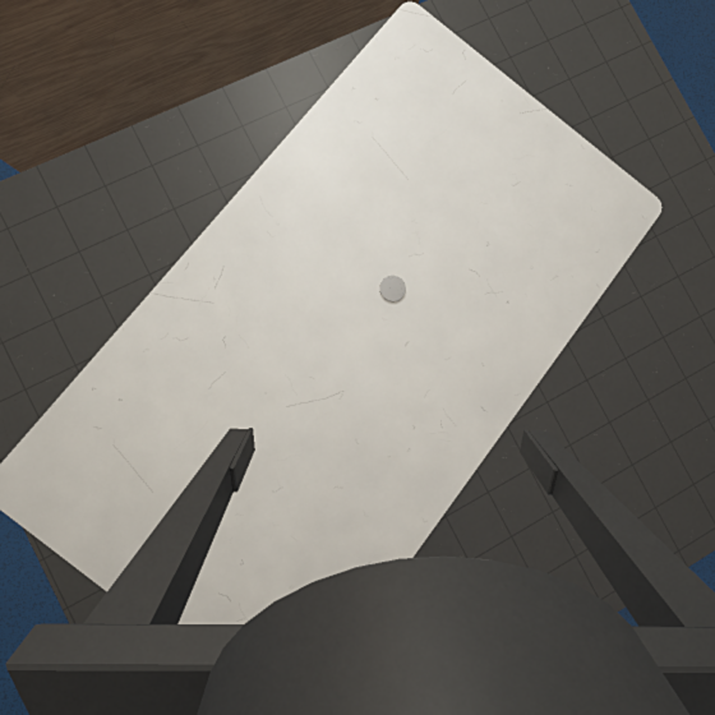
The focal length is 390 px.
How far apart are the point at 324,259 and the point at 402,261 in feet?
0.245

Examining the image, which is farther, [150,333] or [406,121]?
[406,121]

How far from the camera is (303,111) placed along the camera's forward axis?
1.239 feet

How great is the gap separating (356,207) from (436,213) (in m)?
0.078

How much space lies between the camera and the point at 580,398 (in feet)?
1.239

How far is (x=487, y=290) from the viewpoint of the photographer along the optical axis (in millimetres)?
377

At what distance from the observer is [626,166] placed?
0.399 meters

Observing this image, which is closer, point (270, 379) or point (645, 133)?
point (270, 379)

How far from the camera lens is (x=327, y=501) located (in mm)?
352

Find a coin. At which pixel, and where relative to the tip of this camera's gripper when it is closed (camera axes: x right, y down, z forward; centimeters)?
(392, 287), offset (2.4, -9.0, 25.3)

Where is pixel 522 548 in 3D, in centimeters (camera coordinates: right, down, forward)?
(15.5, 17.9, 36.3)

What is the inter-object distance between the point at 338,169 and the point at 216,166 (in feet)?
0.380

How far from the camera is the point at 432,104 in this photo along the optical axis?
0.387m

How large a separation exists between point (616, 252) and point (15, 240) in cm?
56.8

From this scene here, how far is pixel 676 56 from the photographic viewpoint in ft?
4.573

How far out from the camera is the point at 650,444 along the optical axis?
38.0 cm

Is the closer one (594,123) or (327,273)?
(327,273)

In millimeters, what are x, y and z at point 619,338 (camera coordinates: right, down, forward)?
(260, -18, 385)
